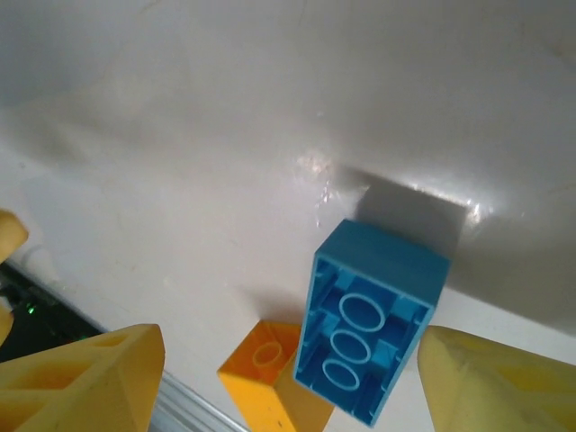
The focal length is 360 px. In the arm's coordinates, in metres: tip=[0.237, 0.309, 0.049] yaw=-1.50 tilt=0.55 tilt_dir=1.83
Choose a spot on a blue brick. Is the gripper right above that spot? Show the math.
Blue brick: at (378, 315)
Where the gripper would land: (314, 310)
Gap right in the image ≈ 0.017 m
Gap up in the image ≈ 0.005 m
Image right, in the arm's axes = (cos(yaw), sin(yaw)) = (cos(-1.50), sin(-1.50)) = (0.071, -0.997)
Image up, in the arm's axes = (-sin(yaw), cos(yaw)) = (0.997, 0.071)
Move = gap right · image right + gap up · image up = 0.017 · (0.071, -0.997) + 0.005 · (0.997, 0.071) = (0.006, -0.017) m
Goal = tip + move = (0.237, 0.309) + (0.006, -0.017) = (0.243, 0.292) m
Length of the move = √(0.006² + (-0.017)²) = 0.018 m
Lined up (within 0.02 m)? 0.018 < 0.02, so yes
